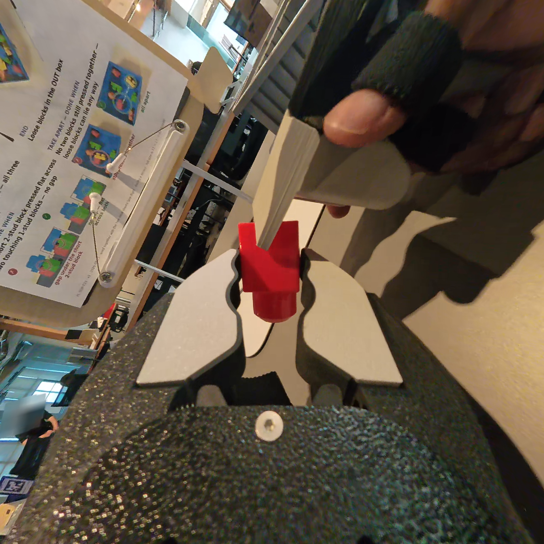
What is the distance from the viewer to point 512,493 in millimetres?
83

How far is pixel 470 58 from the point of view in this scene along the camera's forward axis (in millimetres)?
88

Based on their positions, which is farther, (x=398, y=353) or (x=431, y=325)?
(x=431, y=325)

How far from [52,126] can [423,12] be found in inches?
12.83

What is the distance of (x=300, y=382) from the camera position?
18.1 centimetres

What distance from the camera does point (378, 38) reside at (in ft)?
0.240

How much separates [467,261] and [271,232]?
10.8 cm

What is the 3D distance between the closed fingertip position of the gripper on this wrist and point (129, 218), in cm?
19.5

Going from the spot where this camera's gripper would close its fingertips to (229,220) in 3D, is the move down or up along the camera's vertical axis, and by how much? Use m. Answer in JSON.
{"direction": "up", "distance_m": 0.109}

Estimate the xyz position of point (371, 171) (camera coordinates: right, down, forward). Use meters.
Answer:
(0.042, -0.042, 0.095)

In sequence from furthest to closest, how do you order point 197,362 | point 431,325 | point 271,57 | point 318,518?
point 271,57 → point 431,325 → point 197,362 → point 318,518

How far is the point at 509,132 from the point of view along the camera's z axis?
0.105 m

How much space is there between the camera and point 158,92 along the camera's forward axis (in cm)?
24.4

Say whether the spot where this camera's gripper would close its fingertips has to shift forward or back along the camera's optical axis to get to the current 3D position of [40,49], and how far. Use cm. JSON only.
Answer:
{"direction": "forward", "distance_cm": 7.3}

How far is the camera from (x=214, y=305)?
0.086 meters

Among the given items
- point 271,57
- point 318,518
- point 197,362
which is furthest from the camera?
point 271,57

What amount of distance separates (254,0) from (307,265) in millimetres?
2847

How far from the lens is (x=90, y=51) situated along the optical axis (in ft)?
0.730

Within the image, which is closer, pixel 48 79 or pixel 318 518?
pixel 318 518

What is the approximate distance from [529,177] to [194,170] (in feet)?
1.047

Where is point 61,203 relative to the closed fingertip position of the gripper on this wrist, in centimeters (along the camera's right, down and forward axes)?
(-22.4, -6.1, 10.1)

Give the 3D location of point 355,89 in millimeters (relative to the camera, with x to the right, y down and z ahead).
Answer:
(28, -60, 75)

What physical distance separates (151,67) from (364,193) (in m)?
0.277

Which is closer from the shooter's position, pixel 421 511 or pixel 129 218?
pixel 421 511

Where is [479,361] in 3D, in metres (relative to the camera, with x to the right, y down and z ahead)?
(0.095, 0.041, 0.104)

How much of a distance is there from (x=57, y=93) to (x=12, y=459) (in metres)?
7.318

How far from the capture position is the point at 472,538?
3.6 cm
